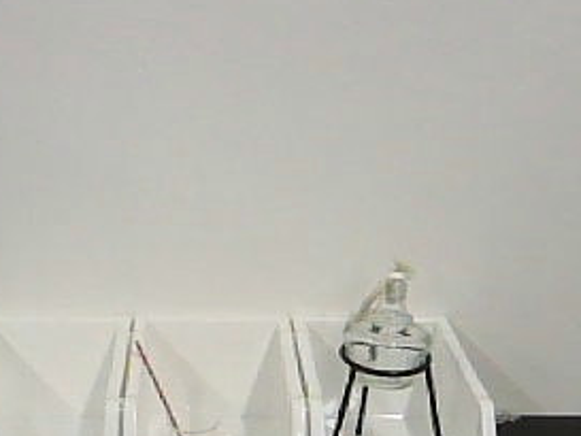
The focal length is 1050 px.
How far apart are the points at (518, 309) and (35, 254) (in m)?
0.480
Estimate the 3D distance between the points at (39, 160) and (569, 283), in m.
0.530
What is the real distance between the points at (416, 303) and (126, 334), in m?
0.288
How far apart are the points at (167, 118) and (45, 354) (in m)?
0.263
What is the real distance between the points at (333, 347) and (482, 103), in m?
0.269
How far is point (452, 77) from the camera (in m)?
0.951
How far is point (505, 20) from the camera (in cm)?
93.7
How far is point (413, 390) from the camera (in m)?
1.061
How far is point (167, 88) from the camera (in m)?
0.955
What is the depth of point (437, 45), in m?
0.942
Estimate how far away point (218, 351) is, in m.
1.050
